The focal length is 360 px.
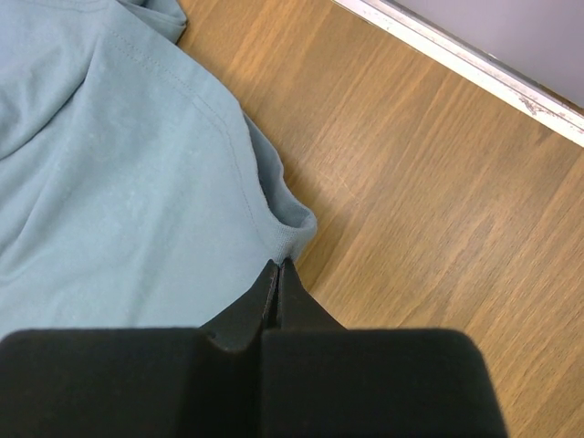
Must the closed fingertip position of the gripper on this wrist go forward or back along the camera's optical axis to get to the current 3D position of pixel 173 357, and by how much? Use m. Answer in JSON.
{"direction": "back", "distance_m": 0.116}

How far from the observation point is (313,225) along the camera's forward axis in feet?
0.580

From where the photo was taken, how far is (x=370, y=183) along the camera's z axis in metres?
0.228

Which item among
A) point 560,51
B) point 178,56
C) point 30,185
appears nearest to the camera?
point 560,51

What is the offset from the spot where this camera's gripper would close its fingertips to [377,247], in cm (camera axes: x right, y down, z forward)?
(5.9, -0.3, 7.9)

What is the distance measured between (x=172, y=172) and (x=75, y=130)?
7.7cm

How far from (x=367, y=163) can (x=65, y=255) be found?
0.233m

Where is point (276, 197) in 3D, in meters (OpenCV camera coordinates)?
(-0.010, -0.013, 0.205)

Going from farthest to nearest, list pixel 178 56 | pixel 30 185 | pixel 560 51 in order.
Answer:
pixel 30 185, pixel 178 56, pixel 560 51

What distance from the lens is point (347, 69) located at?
0.753ft

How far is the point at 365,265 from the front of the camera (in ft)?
0.755

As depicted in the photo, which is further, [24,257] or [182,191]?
[24,257]

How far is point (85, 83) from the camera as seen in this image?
25.0 centimetres

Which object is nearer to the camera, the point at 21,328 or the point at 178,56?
the point at 178,56

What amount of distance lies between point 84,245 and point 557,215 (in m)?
0.319

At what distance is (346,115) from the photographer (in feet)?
0.756

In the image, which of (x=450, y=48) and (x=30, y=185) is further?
(x=30, y=185)

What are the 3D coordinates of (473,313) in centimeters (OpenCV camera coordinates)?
(11.0, 5.7, 21.8)

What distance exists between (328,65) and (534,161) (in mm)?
138

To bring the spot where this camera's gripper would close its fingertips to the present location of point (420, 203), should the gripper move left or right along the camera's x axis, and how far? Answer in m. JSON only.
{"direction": "right", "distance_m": 0.084}

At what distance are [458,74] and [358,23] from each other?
2.79 inches

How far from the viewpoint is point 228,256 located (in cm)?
24.0

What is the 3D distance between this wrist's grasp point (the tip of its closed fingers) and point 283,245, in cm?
1.7

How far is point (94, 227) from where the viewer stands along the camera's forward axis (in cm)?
26.4

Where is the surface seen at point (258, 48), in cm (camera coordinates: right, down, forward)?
(-2.4, -11.6, 24.1)

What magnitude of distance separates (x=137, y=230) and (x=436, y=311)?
8.31 inches

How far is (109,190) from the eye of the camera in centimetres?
26.1
